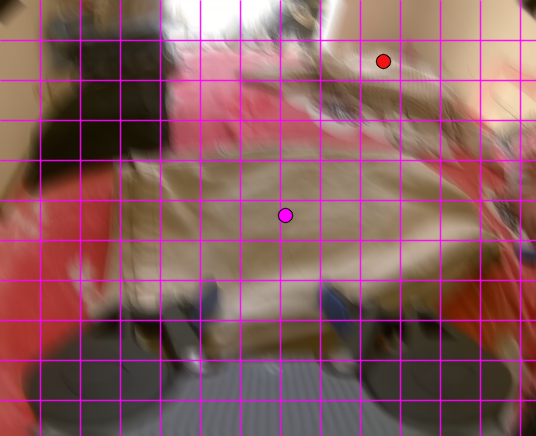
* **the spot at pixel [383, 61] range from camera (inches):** 21
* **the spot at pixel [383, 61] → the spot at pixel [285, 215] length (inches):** 25
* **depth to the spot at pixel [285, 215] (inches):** 8
